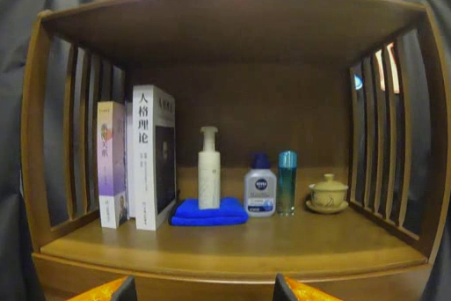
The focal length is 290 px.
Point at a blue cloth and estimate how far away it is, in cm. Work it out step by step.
Location: (188, 216)
Endpoints: (173, 212), (244, 211)
Size in the image = √((244 - 173)² + (212 - 211)²) = 71 px
Physical size ≈ 13.3 cm
Distance from the camera = focal length × physical size / size in the image = 290 × 13.3 / 71 = 54.3 cm
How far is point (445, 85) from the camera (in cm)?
26.4
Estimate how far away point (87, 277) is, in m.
0.326
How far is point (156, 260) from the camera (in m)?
0.355
